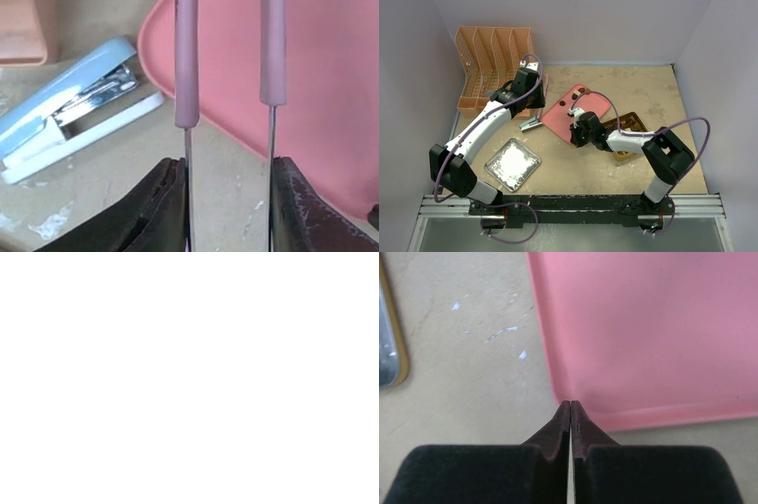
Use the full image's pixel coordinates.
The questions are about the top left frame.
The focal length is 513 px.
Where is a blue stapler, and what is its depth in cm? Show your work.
Position in the image: (73, 110)
Edge pixels: (50, 83), (87, 145)
Size in the image = √((87 − 50)² + (145 − 83)²) = 72 px
Physical size ≈ 4.2 cm
Depth = focal length × physical size ÷ size in the image = 513 × 4.2 ÷ 72 = 29.9 cm
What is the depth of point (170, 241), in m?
0.105
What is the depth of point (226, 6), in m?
0.342
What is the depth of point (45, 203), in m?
0.326
